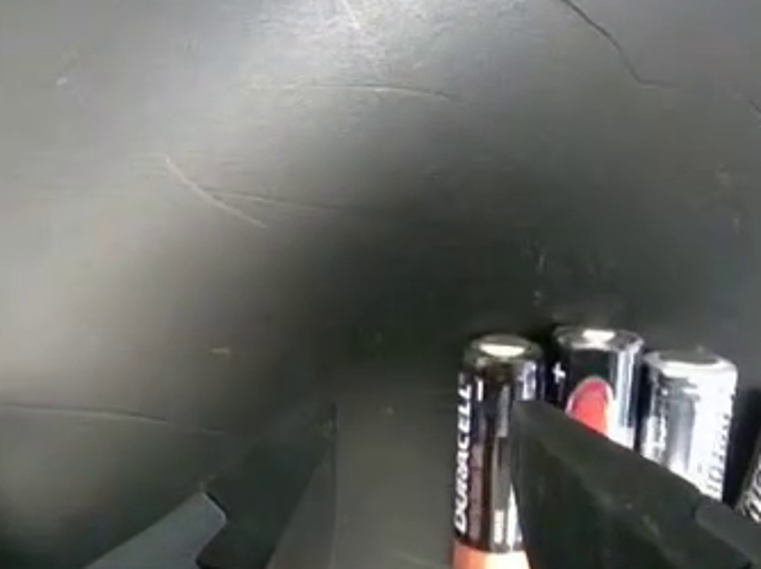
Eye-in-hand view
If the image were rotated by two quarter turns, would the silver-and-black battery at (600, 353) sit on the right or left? Left.
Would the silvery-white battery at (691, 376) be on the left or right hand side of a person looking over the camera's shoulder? Right.
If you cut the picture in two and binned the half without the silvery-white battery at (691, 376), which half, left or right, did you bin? Left.
